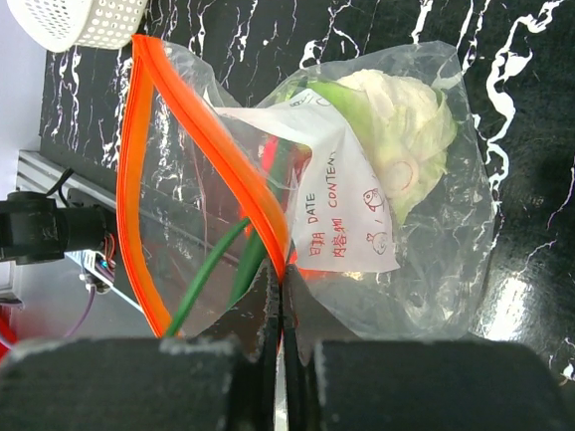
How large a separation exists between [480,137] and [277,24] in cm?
22.9

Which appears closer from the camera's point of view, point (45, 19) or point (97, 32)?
point (97, 32)

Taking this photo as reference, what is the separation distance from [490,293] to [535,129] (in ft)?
0.40

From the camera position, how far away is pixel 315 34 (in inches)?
14.50

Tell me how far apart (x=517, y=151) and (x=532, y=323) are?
0.12m

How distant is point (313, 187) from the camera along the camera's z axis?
0.15 metres

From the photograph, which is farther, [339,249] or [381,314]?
[381,314]

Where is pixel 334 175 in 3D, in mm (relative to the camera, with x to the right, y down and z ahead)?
(19, -16, 155)

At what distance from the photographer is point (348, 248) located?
0.16 meters

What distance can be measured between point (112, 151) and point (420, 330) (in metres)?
0.48

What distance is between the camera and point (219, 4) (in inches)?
17.14

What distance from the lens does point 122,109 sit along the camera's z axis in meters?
0.55

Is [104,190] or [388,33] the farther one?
[104,190]

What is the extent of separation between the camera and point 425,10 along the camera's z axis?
312 millimetres

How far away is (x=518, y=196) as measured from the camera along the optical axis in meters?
0.28

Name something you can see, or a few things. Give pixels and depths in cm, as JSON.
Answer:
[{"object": "cabbage", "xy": [401, 126], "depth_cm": 25.5}, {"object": "orange zip strip", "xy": [212, 136], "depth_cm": 12.8}, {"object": "white label", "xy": [346, 206], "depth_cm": 15.8}]

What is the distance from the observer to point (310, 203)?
0.15 m

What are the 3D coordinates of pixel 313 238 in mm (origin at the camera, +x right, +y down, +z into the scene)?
(10, 9, 149)
